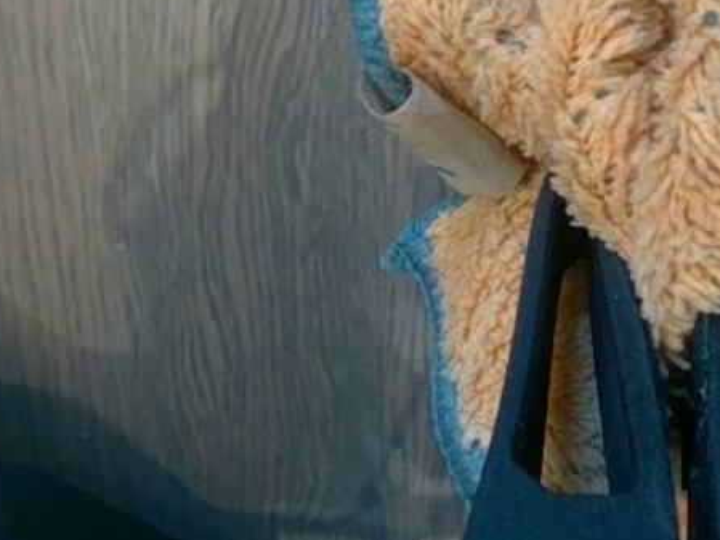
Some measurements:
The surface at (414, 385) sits 0.491 meters from the camera.
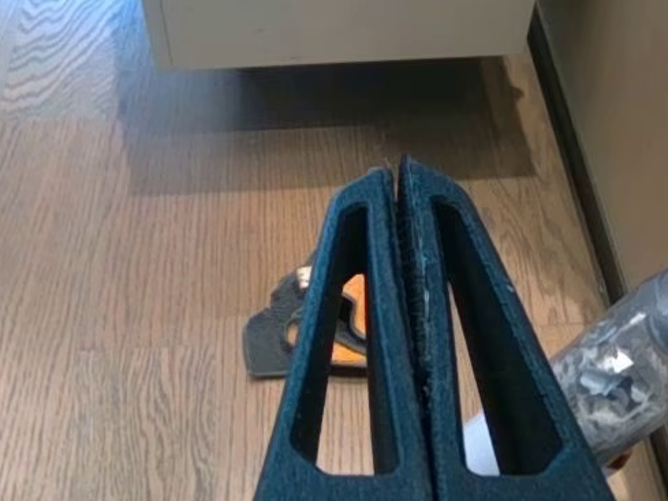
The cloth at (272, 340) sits 0.815 meters from the camera.
